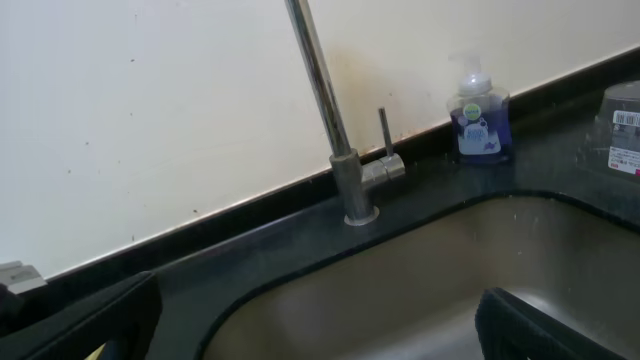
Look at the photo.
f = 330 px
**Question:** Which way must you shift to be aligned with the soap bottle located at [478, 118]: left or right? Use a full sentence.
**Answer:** With the gripper as reference, the soap bottle located at [478, 118] sits to the right.

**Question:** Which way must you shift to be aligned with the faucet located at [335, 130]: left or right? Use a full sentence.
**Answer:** With the gripper as reference, the faucet located at [335, 130] sits to the right.

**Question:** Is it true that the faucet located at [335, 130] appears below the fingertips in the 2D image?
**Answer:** No.

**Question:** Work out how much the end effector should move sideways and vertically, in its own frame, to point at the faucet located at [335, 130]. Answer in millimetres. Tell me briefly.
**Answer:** You'd move 15 mm right and 57 mm down.

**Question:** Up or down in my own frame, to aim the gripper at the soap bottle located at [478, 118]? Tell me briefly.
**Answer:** It's down in the gripper's frame.

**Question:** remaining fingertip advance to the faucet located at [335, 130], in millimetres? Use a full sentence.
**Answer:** The approach depth from the fingertips to the faucet located at [335, 130] is about 315 mm.

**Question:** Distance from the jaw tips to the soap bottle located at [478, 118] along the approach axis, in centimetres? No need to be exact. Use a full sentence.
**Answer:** The along-axis distance from the fingertips to the soap bottle located at [478, 118] works out to 38 cm.

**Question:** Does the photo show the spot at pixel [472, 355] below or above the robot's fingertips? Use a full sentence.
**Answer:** The spot at pixel [472, 355] appears below the robot's fingertips in the photo.

